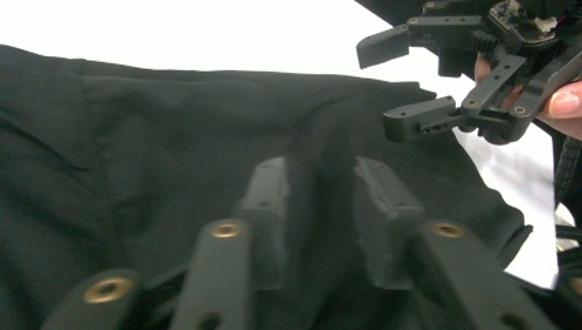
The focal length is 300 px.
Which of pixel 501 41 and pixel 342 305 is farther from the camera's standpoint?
pixel 501 41

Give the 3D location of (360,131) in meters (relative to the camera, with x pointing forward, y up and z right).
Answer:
(0.246, 0.028, 0.057)

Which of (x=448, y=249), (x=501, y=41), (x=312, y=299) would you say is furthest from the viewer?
(x=501, y=41)

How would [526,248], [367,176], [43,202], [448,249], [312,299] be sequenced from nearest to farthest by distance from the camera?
[448,249] < [367,176] < [43,202] < [312,299] < [526,248]

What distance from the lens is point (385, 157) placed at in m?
0.24

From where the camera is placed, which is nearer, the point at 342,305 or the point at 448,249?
the point at 448,249

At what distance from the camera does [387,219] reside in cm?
7.3

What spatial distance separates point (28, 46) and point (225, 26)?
13.9 centimetres

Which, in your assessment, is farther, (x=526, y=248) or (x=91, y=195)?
(x=526, y=248)

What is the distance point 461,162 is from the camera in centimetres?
27.5

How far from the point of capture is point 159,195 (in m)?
0.16

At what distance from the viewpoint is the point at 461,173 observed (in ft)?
0.87

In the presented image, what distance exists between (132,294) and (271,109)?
17.3 centimetres

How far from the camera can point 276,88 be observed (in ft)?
0.75

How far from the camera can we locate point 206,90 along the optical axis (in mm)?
198

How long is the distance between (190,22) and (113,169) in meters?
0.15

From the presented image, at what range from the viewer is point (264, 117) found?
20.8cm

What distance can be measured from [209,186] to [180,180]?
1.6 centimetres

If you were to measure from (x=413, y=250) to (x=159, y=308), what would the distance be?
0.06m

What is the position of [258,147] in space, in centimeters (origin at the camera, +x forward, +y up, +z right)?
(19.6, 1.1, -2.1)

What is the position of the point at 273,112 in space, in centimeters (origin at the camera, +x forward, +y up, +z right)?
(21.4, 3.8, -1.2)

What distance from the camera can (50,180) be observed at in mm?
134

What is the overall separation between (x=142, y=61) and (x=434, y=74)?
31.3 centimetres
